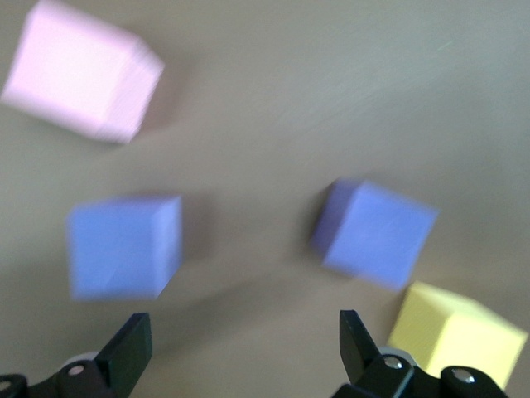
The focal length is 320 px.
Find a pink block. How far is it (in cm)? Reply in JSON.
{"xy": [85, 75], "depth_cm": 20.1}
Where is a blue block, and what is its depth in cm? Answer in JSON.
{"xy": [124, 240], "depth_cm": 21.9}
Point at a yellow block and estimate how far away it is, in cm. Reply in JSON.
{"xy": [444, 327], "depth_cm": 24.2}
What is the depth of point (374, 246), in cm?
23.1
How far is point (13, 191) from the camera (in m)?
0.265
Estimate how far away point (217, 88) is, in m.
0.263
